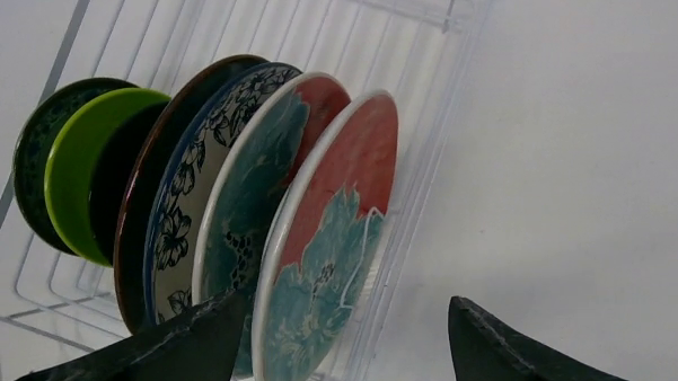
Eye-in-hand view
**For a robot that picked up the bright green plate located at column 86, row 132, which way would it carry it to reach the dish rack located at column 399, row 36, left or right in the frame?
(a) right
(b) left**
a

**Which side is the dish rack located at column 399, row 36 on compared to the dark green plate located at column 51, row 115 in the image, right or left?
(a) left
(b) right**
b

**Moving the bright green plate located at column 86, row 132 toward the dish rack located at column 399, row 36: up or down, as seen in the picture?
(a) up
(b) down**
a

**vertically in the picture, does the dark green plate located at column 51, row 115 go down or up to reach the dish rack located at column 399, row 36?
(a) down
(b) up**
b

